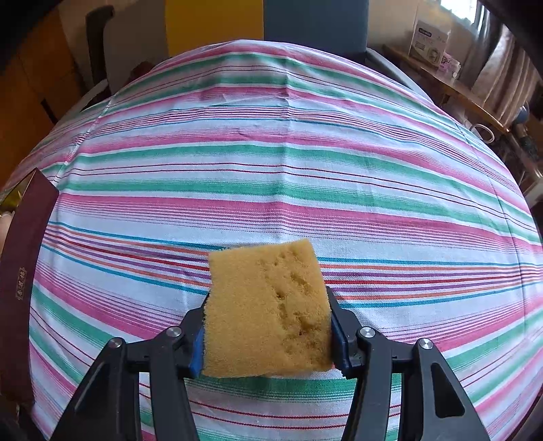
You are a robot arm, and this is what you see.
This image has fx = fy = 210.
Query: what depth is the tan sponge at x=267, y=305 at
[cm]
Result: roughly 9.2 centimetres
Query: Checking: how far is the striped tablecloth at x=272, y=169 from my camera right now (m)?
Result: roughly 0.166 metres
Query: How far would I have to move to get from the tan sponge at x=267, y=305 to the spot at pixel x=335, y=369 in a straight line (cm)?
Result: roughly 6.0 centimetres
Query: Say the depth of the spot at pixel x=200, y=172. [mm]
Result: roughly 166 millimetres
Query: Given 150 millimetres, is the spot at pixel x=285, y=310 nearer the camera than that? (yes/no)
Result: yes
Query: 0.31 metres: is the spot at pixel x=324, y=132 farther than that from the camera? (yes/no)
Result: no
